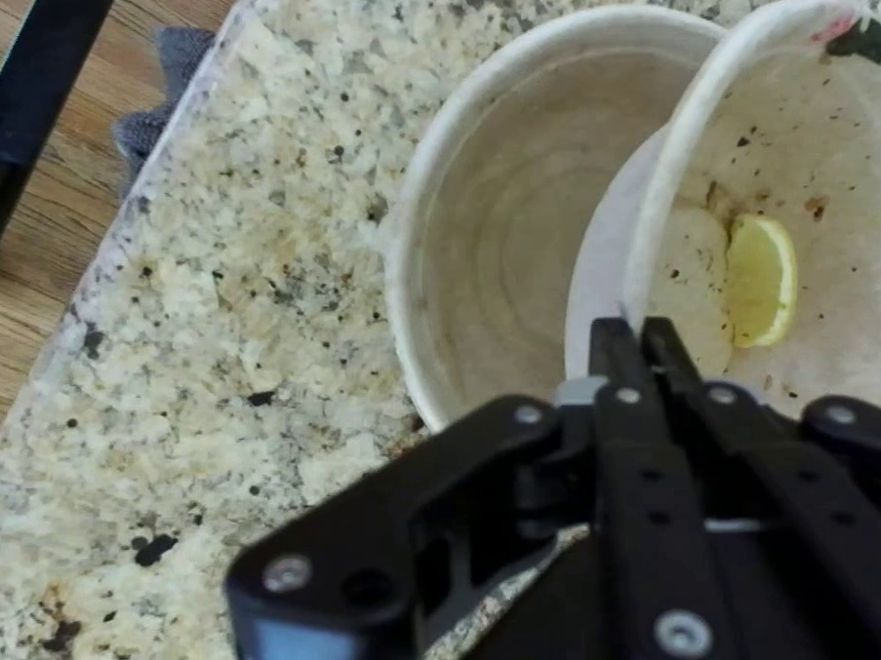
Query: Any idea how wide the lemon slice at (760,291) is?
A) 2cm B) 5cm
Result: A)
Query: How much does the lemon slice at (760,291) measure along its longest side?
A) 15cm B) 8cm C) 5cm
Result: C)
Query: distance from camera to the lemon slice at (760,291)?
A) 25cm B) 13cm
Result: A)
